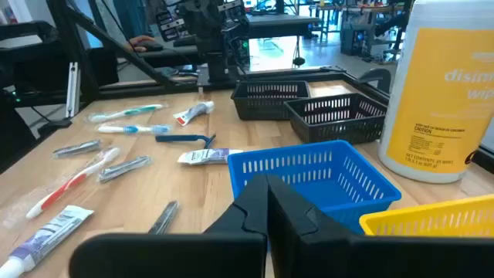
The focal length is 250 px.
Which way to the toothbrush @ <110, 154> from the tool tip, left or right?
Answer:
Left.
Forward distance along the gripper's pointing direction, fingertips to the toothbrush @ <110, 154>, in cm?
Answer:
Approximately 28.4cm.
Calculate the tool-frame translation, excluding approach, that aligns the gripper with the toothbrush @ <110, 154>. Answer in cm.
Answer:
Left by 23.5cm, down by 11.3cm.
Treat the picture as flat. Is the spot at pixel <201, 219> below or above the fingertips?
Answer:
Below.
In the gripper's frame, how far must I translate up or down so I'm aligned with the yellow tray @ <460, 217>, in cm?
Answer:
Down by 8.4cm.
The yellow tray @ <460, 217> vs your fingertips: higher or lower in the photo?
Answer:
Lower.
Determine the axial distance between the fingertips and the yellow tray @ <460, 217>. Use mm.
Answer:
Approximately 85mm.
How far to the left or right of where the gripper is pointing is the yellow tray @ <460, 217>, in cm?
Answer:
Right by 17.9cm.
